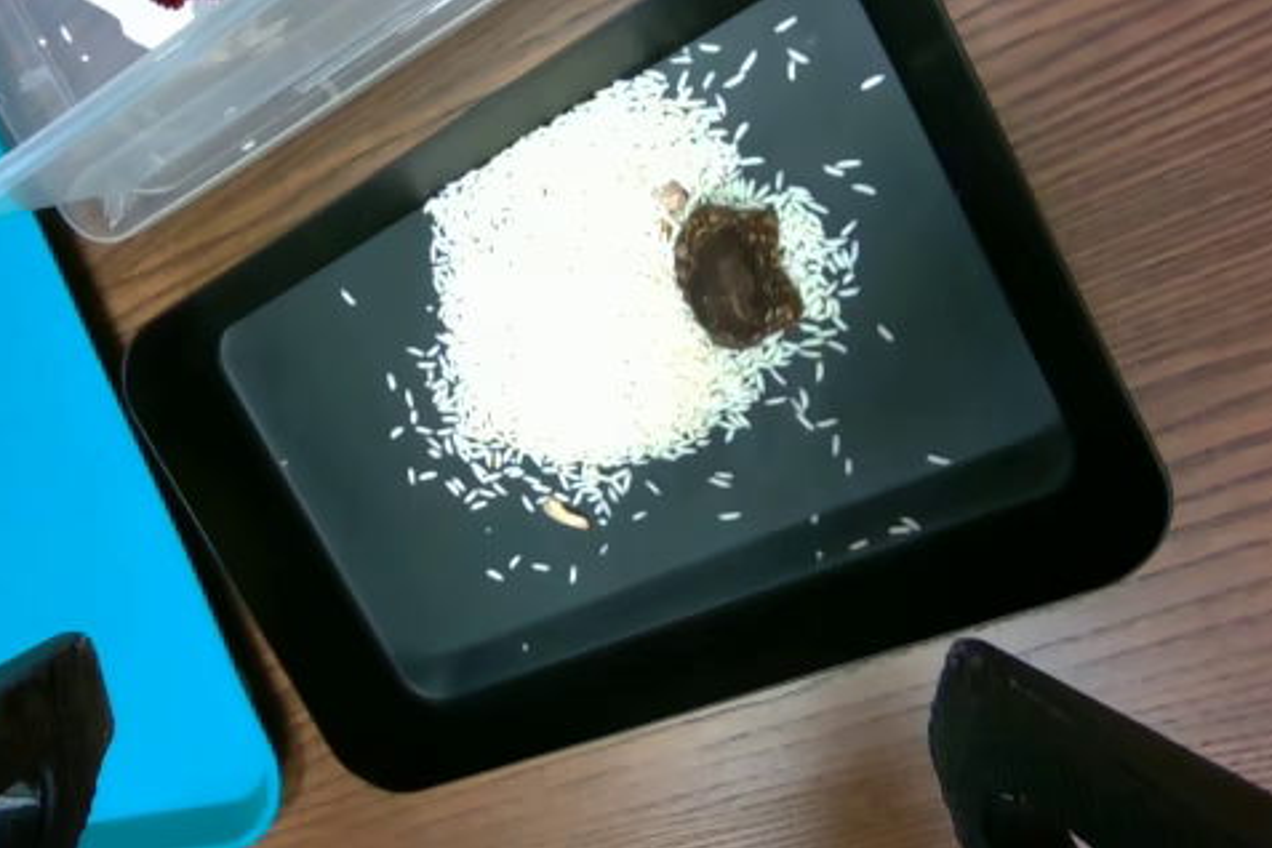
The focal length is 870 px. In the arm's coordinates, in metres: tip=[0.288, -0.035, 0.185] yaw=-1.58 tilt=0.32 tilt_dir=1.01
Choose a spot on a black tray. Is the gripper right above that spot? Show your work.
Black tray: at (460, 673)
Spot straight below the gripper: (684, 331)
Offset right in the image ≈ -0.078 m
Offset up in the image ≈ -0.141 m
Image right, in the arm's axes = (cos(yaw), sin(yaw)) = (cos(-1.58), sin(-1.58)) = (-0.009, -1.000)
Image up, in the arm's axes = (-sin(yaw), cos(yaw)) = (1.000, -0.009)
Move = offset right · image right + offset up · image up = -0.078 · (-0.009, -1.000) + (-0.141) · (1.000, -0.009) = (-0.140, 0.079) m
Goal = tip + move = (0.288, -0.035) + (-0.140, 0.079) = (0.148, 0.044) m
Length of the move = √((-0.140)² + 0.079²) = 0.161 m
Lined up (within 0.02 m)? 0.161 ≥ 0.02, so no
